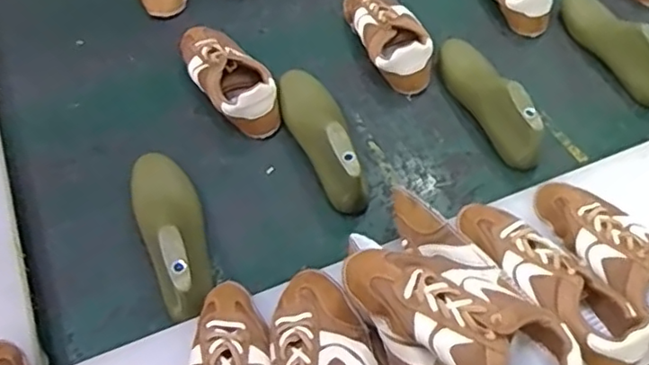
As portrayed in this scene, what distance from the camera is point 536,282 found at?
632 mm

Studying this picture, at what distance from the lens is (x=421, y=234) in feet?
2.180

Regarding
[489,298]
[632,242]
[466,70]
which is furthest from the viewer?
[466,70]

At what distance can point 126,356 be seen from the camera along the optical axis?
0.648 m

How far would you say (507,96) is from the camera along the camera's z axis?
2.703 ft

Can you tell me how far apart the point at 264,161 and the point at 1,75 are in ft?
1.407

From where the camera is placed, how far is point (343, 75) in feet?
3.108

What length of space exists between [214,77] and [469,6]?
482 millimetres

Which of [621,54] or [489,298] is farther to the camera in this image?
[621,54]

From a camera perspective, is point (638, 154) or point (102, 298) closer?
point (102, 298)

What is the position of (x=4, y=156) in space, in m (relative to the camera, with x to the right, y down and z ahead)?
(-0.445, -0.036, 0.840)

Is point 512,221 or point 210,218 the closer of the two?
point 512,221

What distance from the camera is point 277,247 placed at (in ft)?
2.571

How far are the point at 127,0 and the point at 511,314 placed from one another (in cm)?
82.4

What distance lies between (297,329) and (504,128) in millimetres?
421

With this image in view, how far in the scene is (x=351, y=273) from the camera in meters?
0.580

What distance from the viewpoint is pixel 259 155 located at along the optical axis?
85.6 cm

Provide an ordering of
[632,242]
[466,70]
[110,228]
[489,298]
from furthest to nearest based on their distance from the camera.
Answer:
[466,70] → [110,228] → [632,242] → [489,298]

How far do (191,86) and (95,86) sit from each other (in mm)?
147

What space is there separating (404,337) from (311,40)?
1.886 ft

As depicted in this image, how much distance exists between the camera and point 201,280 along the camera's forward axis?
0.681 m

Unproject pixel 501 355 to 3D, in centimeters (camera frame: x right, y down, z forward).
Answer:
(15.3, 15.0, 52.2)

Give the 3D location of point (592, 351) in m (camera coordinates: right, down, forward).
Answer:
(0.263, 0.165, 0.590)
